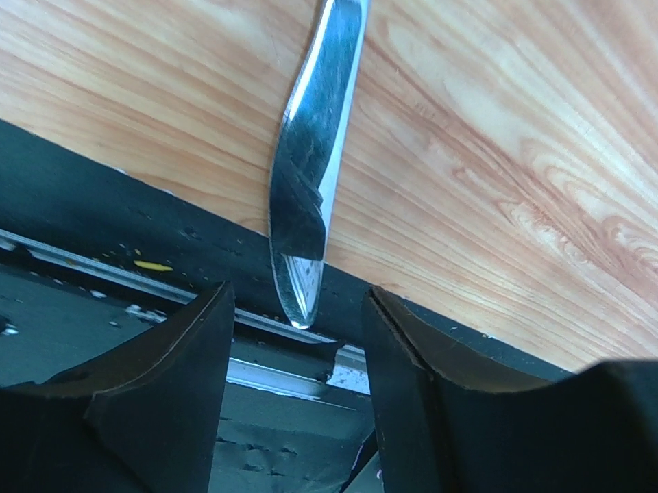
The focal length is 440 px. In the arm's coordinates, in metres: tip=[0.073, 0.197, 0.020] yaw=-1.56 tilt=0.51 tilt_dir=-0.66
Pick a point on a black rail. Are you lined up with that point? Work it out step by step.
Black rail: at (51, 195)
Going straight down, the gripper lands at: (284, 275)
Offset right in the picture: about -0.069 m
Offset up in the picture: about 0.040 m
Picture right, in the arm's axes = (cos(yaw), sin(yaw)) = (cos(-1.56), sin(-1.56)) = (0.011, -1.000)
Picture up, in the arm's axes = (-sin(yaw), cos(yaw)) = (1.000, 0.011)
Move = offset right * picture right + offset up * picture up = -0.069 * (0.011, -1.000) + 0.040 * (1.000, 0.011) = (0.039, 0.069) m
Goal = tip + move = (0.073, 0.197) + (0.039, 0.069) = (0.112, 0.266) m
Distance to move = sqrt(0.039^2 + 0.069^2) = 0.079 m
Lined up (within 0.02 m)? 0.079 >= 0.02, so no
